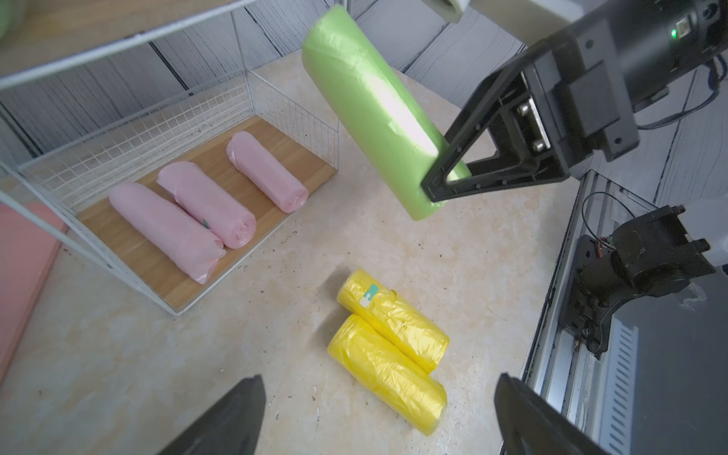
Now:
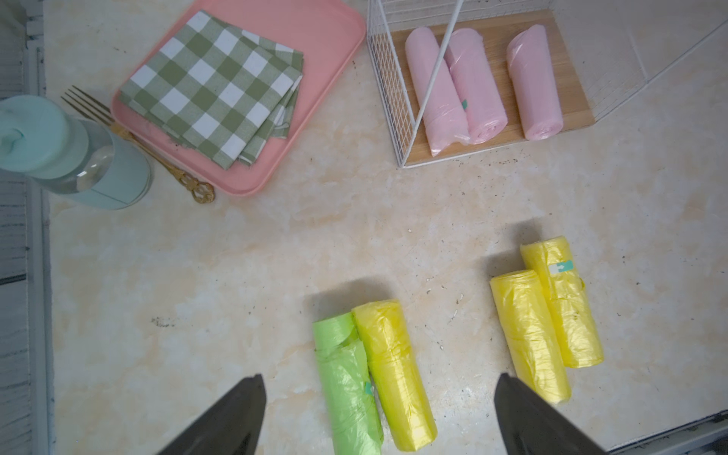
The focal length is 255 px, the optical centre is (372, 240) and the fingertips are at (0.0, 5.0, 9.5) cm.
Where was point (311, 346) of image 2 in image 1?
out of view
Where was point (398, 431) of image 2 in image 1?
out of view
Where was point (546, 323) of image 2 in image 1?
[386, 352]
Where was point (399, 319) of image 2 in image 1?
out of view
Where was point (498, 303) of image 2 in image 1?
[345, 367]
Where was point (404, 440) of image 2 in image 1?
out of view
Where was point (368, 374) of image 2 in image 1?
out of view
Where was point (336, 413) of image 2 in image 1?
out of view
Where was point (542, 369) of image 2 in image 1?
[409, 397]
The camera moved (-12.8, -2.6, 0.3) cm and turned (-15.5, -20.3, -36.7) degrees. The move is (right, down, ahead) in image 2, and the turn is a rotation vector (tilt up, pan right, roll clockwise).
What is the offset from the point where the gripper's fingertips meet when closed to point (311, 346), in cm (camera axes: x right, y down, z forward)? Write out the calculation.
Same point in image 1: out of view, so can't triangulate
Estimated depth ≈ 30.1 cm
Right of the camera ≈ -7.2 cm
Down from the camera ≈ 11.6 cm
From the fingertips = (right, down, depth) - fingertips = (-7.2, 11.6, 30.1) - (0.0, 5.0, 9.5) = (-7.2, 6.6, 20.6) cm
Between the fingers? no
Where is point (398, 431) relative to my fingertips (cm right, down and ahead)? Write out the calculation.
Same point in image 1: out of view, so can't triangulate
Estimated depth ≈ 25.5 cm
Right of the camera ≈ 2.5 cm
Down from the camera ≈ 17.8 cm
From the fingertips = (right, down, depth) - fingertips = (2.5, 17.8, 25.5) - (0.0, 5.0, 9.5) = (2.5, 12.8, 16.0) cm
Between the fingers? no
